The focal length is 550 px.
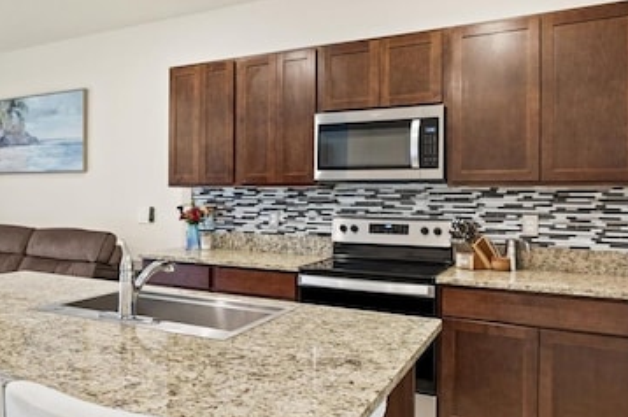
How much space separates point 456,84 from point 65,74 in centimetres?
335

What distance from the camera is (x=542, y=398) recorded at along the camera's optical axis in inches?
106

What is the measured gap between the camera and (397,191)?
3461mm

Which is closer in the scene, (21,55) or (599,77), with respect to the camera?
(599,77)

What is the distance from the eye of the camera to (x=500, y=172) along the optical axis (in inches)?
116

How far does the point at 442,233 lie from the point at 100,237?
256cm

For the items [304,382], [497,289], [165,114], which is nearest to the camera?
[304,382]

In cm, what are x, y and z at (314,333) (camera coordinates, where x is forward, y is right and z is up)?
(165, -1, -37)

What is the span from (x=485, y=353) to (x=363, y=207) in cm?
114

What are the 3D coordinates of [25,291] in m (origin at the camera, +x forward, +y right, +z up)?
(2.13, -1.19, -0.35)

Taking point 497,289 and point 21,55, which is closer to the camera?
point 497,289

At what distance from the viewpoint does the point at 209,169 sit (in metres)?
3.60

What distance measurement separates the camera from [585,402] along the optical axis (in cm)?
263

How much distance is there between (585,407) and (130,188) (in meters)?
3.29

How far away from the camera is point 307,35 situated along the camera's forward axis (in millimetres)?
3690

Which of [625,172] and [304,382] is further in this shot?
[625,172]

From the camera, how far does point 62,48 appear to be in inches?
182

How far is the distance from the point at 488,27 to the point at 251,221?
1884 mm

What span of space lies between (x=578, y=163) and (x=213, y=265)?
1.96 metres

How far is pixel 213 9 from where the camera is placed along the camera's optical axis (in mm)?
3952

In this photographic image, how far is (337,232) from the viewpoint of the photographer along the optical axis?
3.57 m

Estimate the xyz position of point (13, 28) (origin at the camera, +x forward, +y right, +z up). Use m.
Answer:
(4.20, -2.46, 1.48)

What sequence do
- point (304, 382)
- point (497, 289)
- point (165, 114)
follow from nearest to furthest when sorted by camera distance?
1. point (304, 382)
2. point (497, 289)
3. point (165, 114)
